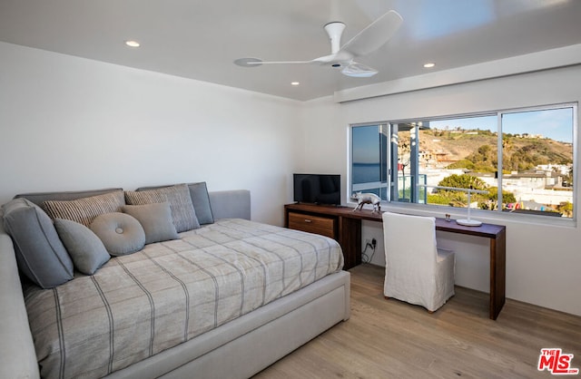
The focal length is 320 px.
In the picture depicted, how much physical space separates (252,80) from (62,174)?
2217 mm

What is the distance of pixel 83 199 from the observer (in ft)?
8.83

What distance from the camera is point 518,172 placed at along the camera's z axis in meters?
3.26

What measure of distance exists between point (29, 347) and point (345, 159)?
410 centimetres

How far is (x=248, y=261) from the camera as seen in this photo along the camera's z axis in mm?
2227

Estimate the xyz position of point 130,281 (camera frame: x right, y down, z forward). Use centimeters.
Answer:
(-94, 54, 186)

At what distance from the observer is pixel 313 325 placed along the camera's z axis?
2.47 meters

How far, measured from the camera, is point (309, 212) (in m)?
4.40

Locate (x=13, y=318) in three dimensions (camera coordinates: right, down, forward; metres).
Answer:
(-0.95, 0.44, 1.08)

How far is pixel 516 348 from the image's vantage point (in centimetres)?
238

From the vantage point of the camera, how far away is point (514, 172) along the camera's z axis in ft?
10.8

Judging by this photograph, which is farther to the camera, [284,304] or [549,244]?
[549,244]

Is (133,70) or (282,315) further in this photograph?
(133,70)

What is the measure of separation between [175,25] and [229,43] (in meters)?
0.47

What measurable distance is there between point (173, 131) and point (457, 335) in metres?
3.46

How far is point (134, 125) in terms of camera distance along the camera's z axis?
133 inches

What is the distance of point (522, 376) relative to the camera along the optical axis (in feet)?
6.80

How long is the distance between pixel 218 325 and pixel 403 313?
187 centimetres

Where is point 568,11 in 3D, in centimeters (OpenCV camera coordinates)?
(185, -118, 210)

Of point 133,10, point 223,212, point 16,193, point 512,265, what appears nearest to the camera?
point 133,10

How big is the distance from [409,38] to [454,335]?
2.44 meters

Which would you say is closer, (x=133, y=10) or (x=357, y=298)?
(x=133, y=10)

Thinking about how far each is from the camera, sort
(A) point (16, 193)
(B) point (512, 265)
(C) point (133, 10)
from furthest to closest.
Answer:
(B) point (512, 265)
(A) point (16, 193)
(C) point (133, 10)
